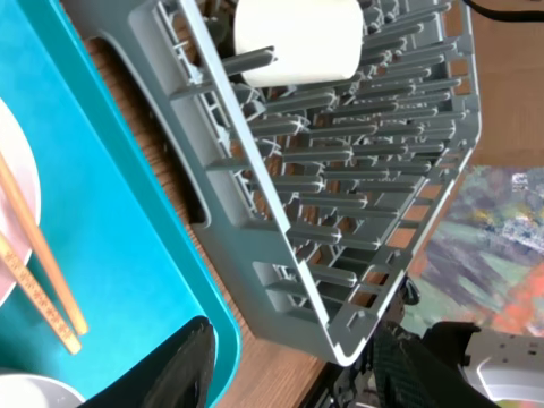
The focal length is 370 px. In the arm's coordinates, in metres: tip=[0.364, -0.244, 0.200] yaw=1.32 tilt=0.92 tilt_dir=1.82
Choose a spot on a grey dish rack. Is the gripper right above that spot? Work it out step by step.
Grey dish rack: at (315, 158)
Spot straight below the gripper: (45, 243)
Offset right in the picture ≈ 0.212 m
Offset up in the picture ≈ 0.063 m
Picture right, in the arm's axes = (cos(yaw), sin(yaw)) = (cos(1.32), sin(1.32)) = (0.248, 0.969)
Picture up, in the arm's axes = (-sin(yaw), cos(yaw)) = (-0.969, 0.248)
Move = offset right × picture right + offset up × picture up = 0.212 × (0.248, 0.969) + 0.063 × (-0.969, 0.248) = (-0.008, 0.221) m
New position = tip + move = (0.364, -0.244) + (-0.008, 0.221) = (0.356, -0.023) m
Distance to move = √((-0.008)² + 0.221²) = 0.221 m
Lined up (within 0.02 m)? 0.221 ≥ 0.02, so no
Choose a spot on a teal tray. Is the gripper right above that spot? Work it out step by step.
Teal tray: at (134, 270)
Spot straight below the gripper: (45, 243)
Offset right in the picture ≈ 0.058 m
Offset up in the picture ≈ -0.028 m
Picture right, in the arm's axes = (cos(yaw), sin(yaw)) = (cos(1.32), sin(1.32)) = (0.248, 0.969)
Picture up, in the arm's axes = (-sin(yaw), cos(yaw)) = (-0.969, 0.248)
Move = offset right × picture right + offset up × picture up = 0.058 × (0.248, 0.969) + (-0.028) × (-0.969, 0.248) = (0.042, 0.049) m
New position = tip + move = (0.364, -0.244) + (0.042, 0.049) = (0.406, -0.195) m
Distance to move = √(0.042² + 0.049²) = 0.065 m
Lined up (within 0.02 m)? 0.065 ≥ 0.02, so no
